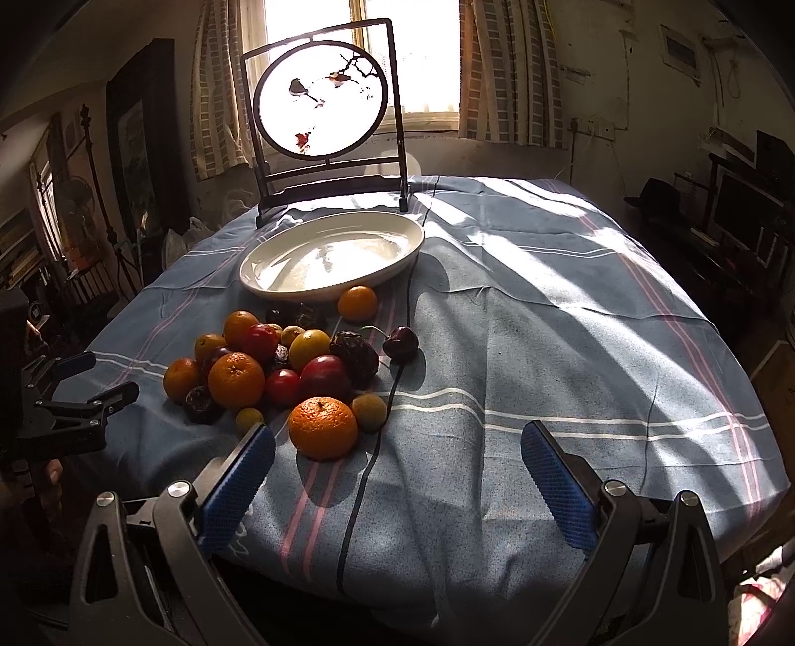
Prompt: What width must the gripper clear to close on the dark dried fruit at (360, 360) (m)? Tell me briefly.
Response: Best guess: 0.023 m.

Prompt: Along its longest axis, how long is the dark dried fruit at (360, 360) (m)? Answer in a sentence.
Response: I'd guess 0.042 m.

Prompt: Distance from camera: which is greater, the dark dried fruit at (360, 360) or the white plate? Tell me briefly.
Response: Probably the white plate.

